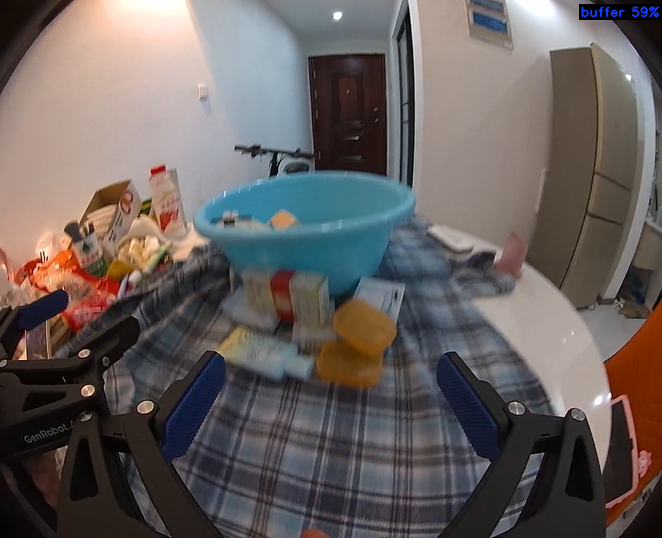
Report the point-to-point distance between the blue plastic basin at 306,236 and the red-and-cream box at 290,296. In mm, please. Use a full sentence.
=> distance from the blue plastic basin at 306,236 to the red-and-cream box at 290,296 is roughly 67 mm
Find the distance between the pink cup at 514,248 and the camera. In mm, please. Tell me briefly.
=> The pink cup at 514,248 sits 339 mm from the camera.
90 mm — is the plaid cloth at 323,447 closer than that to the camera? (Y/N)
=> N.
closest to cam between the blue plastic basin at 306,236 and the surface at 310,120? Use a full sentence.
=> The nearer to the camera, of the blue plastic basin at 306,236 and the surface at 310,120, is the blue plastic basin at 306,236.
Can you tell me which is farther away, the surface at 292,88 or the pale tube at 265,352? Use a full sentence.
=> Between the surface at 292,88 and the pale tube at 265,352, the more distant from the lens is the surface at 292,88.
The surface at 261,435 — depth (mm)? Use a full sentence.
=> The camera is separated from the surface at 261,435 by 181 mm.
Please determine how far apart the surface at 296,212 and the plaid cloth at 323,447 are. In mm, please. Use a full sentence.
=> The segment joining the surface at 296,212 and the plaid cloth at 323,447 has a length of 398 mm.
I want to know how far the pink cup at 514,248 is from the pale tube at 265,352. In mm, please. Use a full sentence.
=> The distance separating the pink cup at 514,248 and the pale tube at 265,352 is roughly 399 mm.
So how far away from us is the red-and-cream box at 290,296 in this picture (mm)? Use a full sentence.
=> The red-and-cream box at 290,296 is at a depth of 249 mm.
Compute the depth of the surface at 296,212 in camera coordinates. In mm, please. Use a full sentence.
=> The camera is separated from the surface at 296,212 by 467 mm.
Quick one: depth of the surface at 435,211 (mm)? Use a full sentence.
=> The surface at 435,211 lies at roughly 1520 mm from the camera.
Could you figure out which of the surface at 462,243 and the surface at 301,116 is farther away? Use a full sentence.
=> When the surface at 462,243 and the surface at 301,116 are compared by camera distance, the farther is the surface at 301,116.
